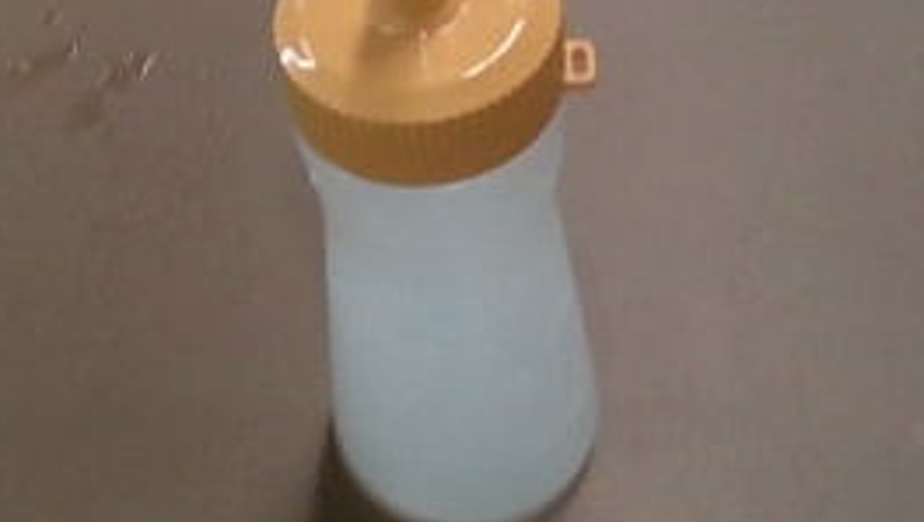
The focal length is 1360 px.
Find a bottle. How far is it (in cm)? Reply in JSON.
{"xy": [425, 50], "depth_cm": 23.9}
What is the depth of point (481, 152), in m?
0.244
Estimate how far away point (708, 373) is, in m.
0.373
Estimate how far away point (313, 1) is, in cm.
25.2
